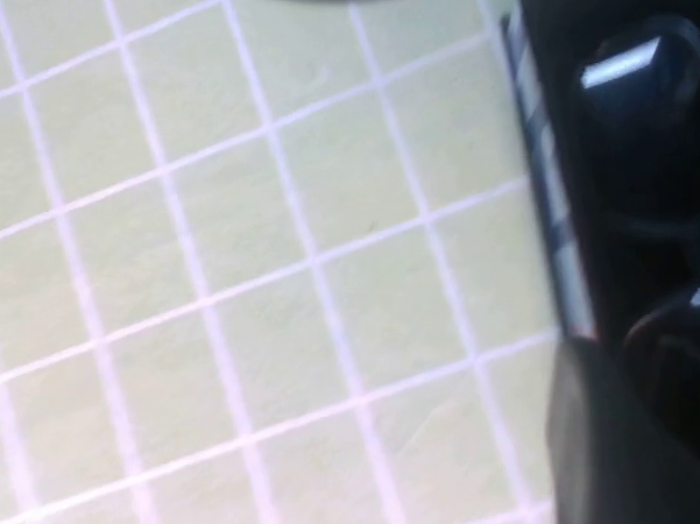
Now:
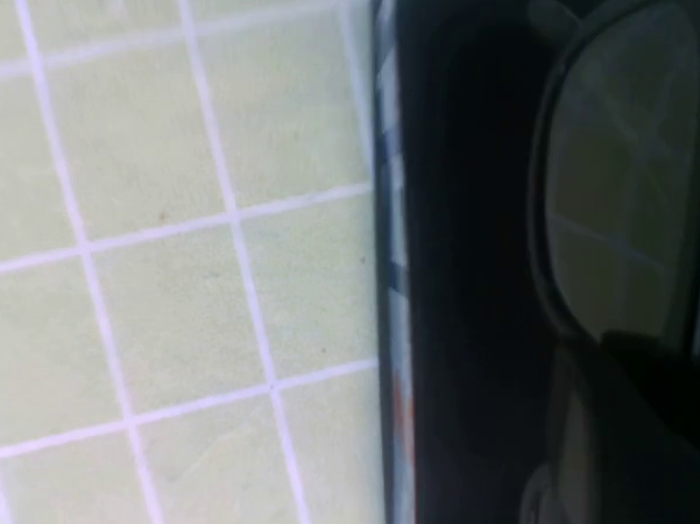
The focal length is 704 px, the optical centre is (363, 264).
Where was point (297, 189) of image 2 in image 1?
[476, 190]
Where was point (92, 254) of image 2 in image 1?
[318, 264]
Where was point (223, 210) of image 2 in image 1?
[416, 215]
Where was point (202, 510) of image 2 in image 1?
[424, 477]
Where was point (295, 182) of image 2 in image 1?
[473, 184]
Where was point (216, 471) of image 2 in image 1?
[433, 440]
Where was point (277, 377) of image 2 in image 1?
[477, 352]
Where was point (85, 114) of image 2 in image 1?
[305, 155]
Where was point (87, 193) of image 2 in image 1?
[311, 216]
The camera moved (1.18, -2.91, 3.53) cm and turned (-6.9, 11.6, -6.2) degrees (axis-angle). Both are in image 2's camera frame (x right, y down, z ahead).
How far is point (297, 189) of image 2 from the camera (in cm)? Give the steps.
Same point in image 1: (476, 190)
Lens distortion: small
Corrected for the turn = (476, 190) rotated by (6.9, -11.6, 6.2) degrees = (345, 109)
Disparity in y = 109 − 189 = -80 px
Pixels from centre = 109 − 264 = -155 px
Depth = (focal length × move down − pixels from centre × move ahead) / disparity = (704 × (-2.91) − (-155) × 3.53) / (-80) = (-2048.64 − (-547.15)) / (-80) = -1501.49 / (-80) = 18.8 cm
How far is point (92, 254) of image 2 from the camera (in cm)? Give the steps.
Same point in image 1: (318, 264)
Lens distortion: small
Corrected for the turn = (318, 264) rotated by (6.9, -11.6, 6.2) degrees = (175, 164)
Disparity in y = 164 − 254 = -90 px
Pixels from centre = 164 − 264 = -100 px
Depth = (focal length × move down − pixels from centre × move ahead) / disparity = (704 × (-2.91) − (-100) × 3.53) / (-90) = (-2048.64 − (-353)) / (-90) = -1695.64 / (-90) = 18.8 cm
